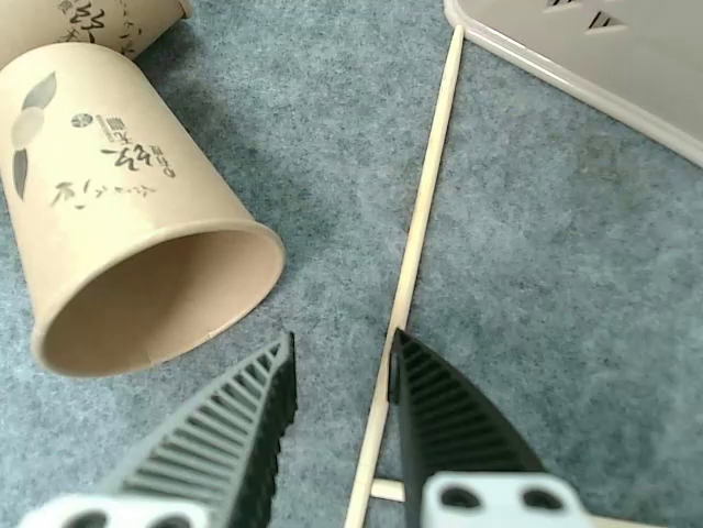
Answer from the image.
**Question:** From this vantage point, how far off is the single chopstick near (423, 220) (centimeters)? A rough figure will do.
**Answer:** 16

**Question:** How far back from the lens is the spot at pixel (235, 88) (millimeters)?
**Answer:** 172

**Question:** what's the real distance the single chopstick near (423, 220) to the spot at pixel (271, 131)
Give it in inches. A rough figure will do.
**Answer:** 2

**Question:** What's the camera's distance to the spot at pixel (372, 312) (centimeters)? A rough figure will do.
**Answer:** 16

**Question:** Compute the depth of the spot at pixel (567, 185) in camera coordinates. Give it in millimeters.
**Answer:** 157

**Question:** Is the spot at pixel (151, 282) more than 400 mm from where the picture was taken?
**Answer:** No

